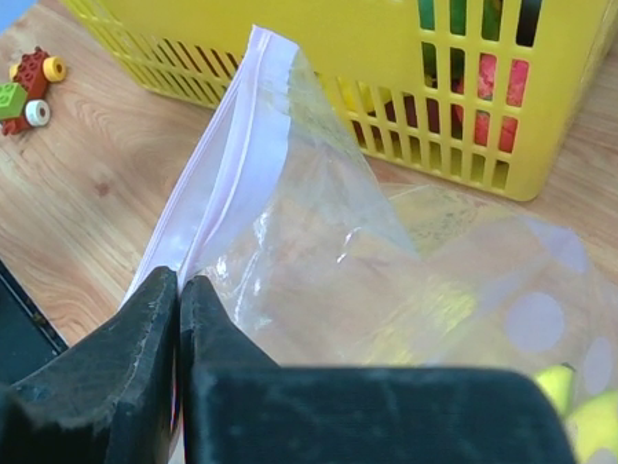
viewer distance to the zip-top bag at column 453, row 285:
39cm
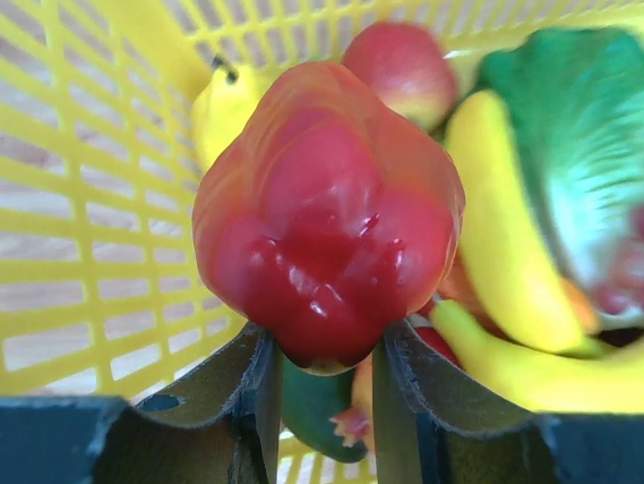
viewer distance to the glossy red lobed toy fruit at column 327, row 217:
11cm
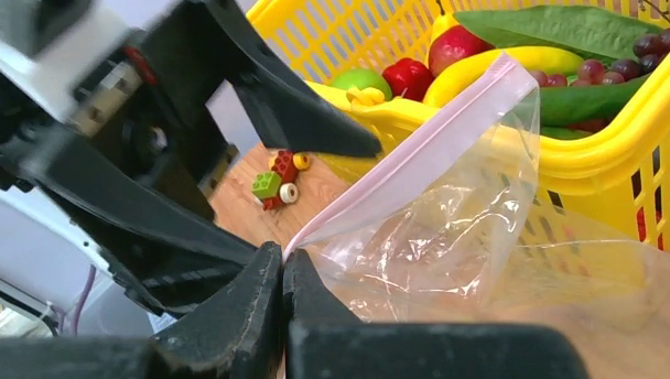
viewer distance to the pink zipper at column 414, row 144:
16cm
